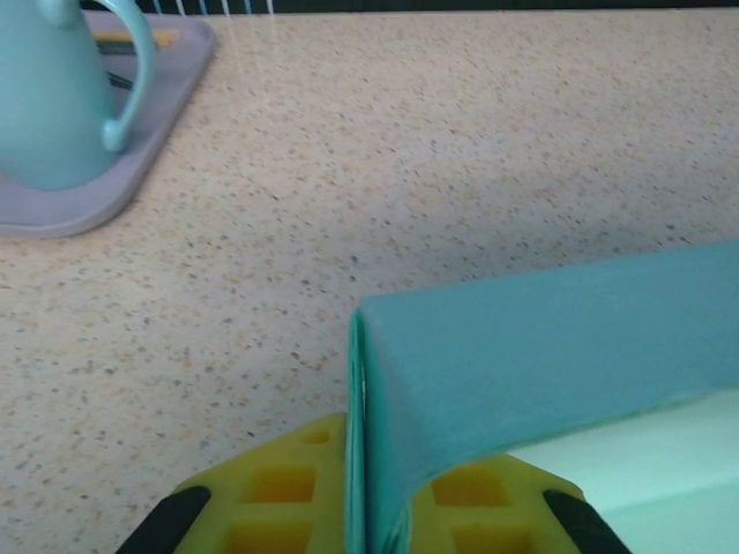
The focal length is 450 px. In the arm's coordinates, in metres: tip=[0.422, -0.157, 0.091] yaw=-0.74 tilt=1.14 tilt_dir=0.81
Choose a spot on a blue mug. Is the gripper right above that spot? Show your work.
Blue mug: at (62, 133)
Spot straight below the gripper: (367, 515)
Error right in the image ≈ -0.154 m
Error up in the image ≈ 0.158 m
Image right, in the arm's axes = (cos(yaw), sin(yaw)) = (cos(-0.74), sin(-0.74)) = (0.738, -0.674)
Image up, in the arm's axes = (-sin(yaw), cos(yaw)) = (0.674, 0.738)
Move = error right × image right + error up × image up = -0.154 × (0.738, -0.674) + 0.158 × (0.674, 0.738) = (-0.007, 0.220) m
Target = tip + move = (0.422, -0.157) + (-0.007, 0.220) = (0.415, 0.063) m
Distance to move = √((-0.007)² + 0.220²) = 0.220 m
Lined up (within 0.02 m)? 0.220 ≥ 0.02, so no
